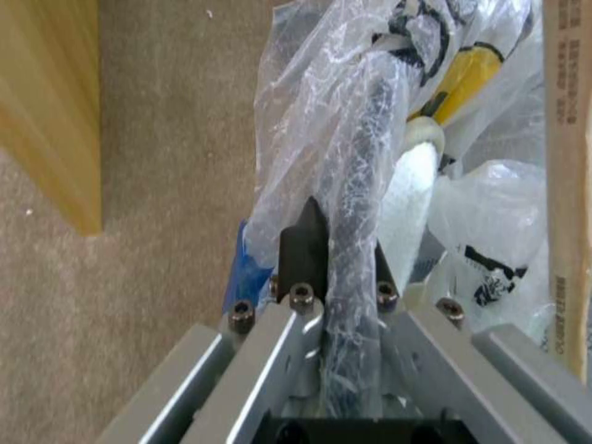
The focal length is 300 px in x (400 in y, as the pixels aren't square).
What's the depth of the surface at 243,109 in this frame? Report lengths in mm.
roughly 462 millimeters

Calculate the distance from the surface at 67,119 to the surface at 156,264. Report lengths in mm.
roughly 147 millimeters

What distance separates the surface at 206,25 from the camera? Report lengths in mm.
roughly 508 millimeters

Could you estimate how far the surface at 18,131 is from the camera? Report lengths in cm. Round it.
roughly 24 centimeters

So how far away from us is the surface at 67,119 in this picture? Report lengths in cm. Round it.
roughly 31 centimeters

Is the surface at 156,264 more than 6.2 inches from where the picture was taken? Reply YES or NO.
YES

